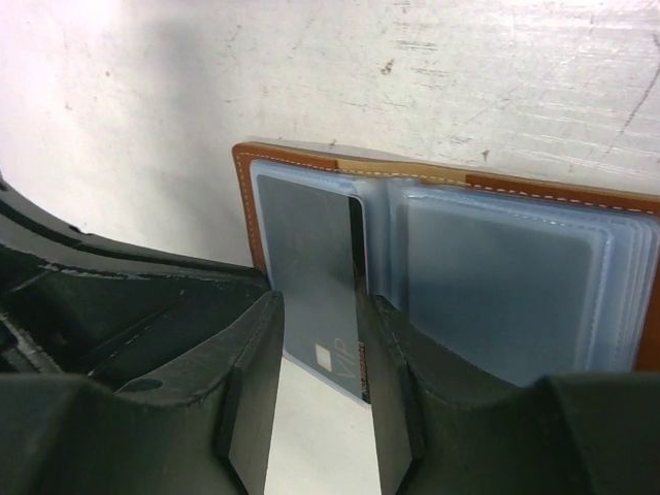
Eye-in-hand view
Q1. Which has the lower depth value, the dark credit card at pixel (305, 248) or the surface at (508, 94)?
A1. The surface at (508, 94) is in front.

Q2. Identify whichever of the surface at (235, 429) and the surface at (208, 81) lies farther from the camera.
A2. The surface at (208, 81) lies farther out.

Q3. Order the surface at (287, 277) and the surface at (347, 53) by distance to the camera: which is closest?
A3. It looks like the surface at (347, 53) is nearer.

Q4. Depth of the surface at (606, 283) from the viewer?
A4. 10.2 cm or so.

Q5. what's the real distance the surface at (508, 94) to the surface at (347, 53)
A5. That's roughly 5.2 cm.

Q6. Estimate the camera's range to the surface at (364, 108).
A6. It's about 14.2 cm away.

